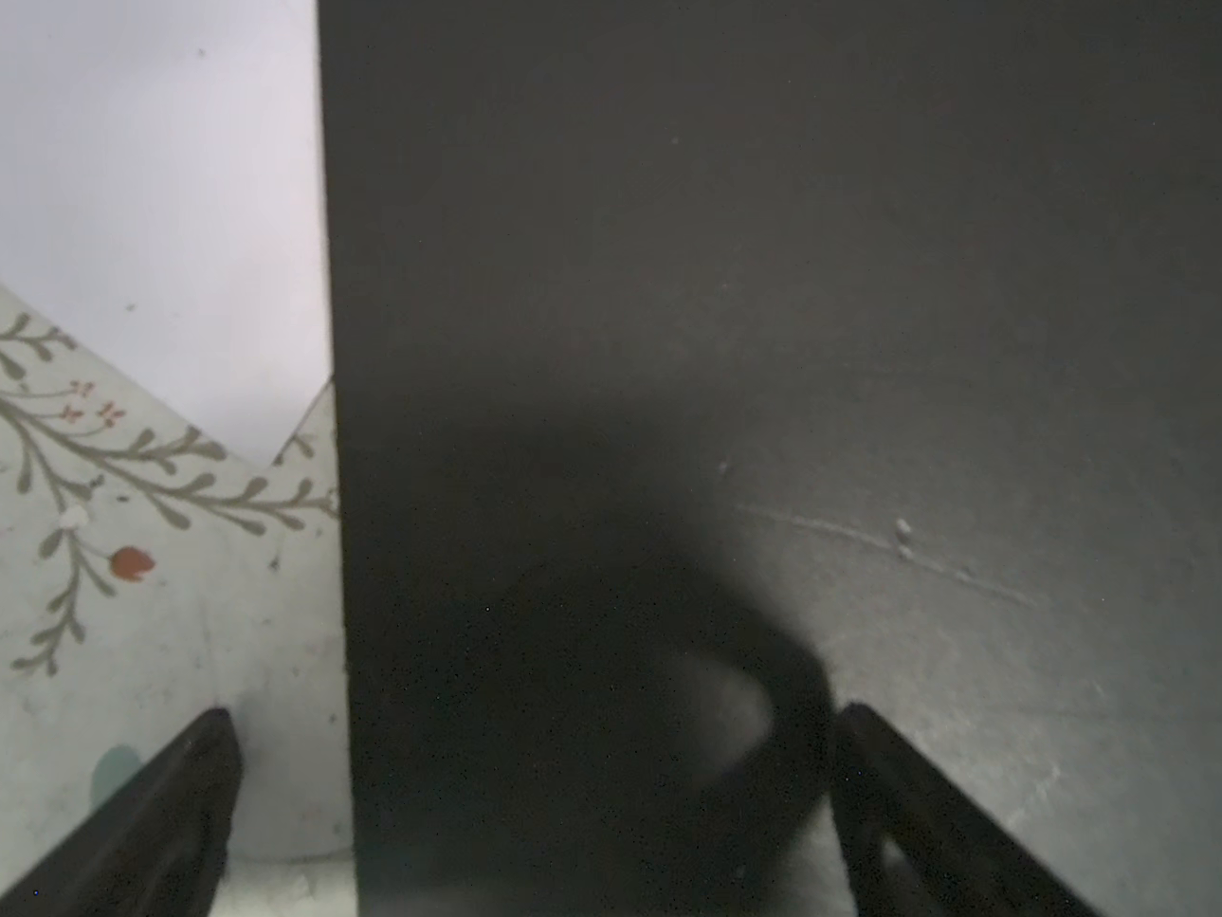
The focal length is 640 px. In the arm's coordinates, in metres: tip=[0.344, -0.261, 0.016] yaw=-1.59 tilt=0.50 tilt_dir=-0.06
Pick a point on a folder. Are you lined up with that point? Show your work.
Folder: at (903, 205)
Where the gripper would land: (528, 743)
Gap right in the picture ≈ 0.058 m
Gap up in the picture ≈ 0.075 m
Picture right, in the arm's axes = (cos(yaw), sin(yaw)) = (cos(-1.59), sin(-1.59)) = (-0.019, -1.000)
Picture up, in the arm's axes = (-sin(yaw), cos(yaw)) = (1.000, -0.019)
Move = gap right × picture right + gap up × picture up = 0.058 × (-0.019, -1.000) + 0.075 × (1.000, -0.019) = (0.074, -0.059) m
Goal = tip + move = (0.344, -0.261) + (0.074, -0.059) = (0.418, -0.320) m
Distance to move = √(0.074² + (-0.059)²) = 0.095 m
Lined up (within 0.02 m)? 0.095 ≥ 0.02, so no
